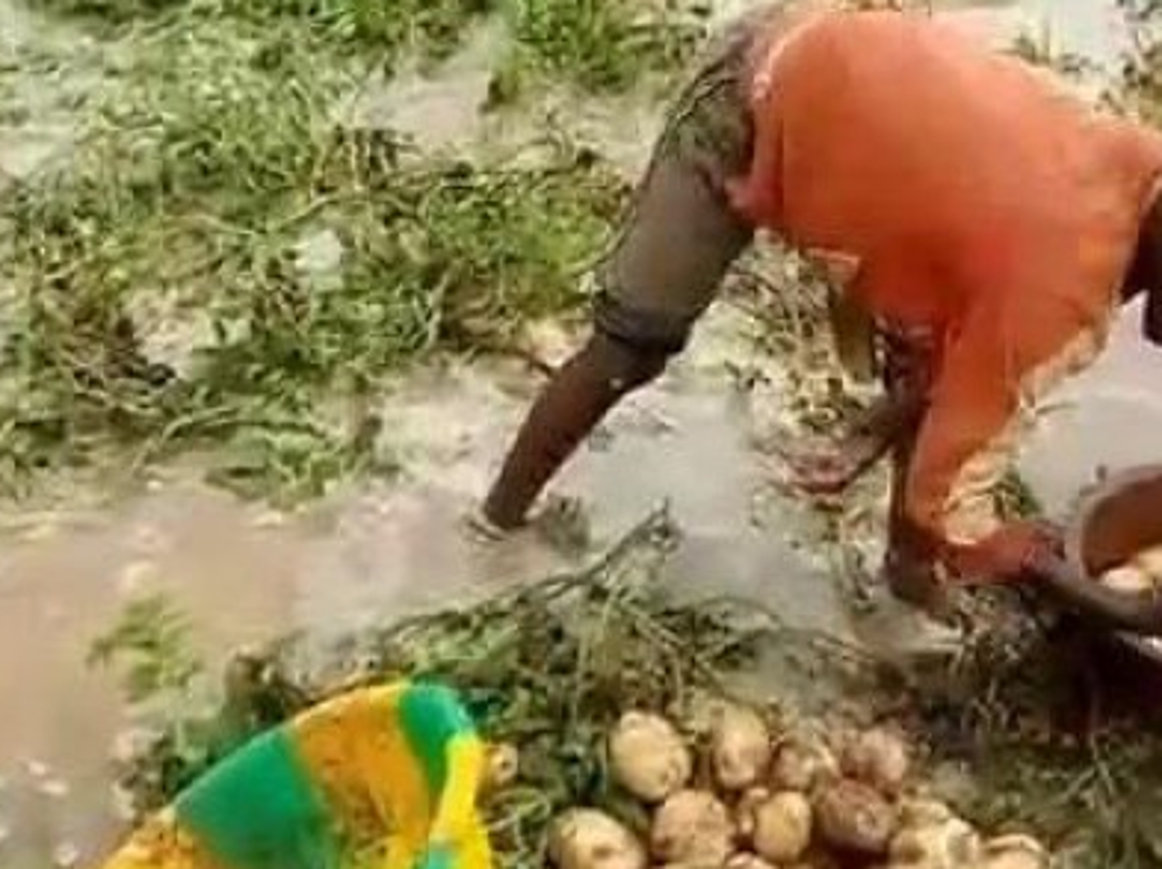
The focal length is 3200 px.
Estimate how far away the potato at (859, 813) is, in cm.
354.5
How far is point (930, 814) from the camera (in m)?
3.566
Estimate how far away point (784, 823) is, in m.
3.535
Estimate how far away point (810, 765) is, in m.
3.600
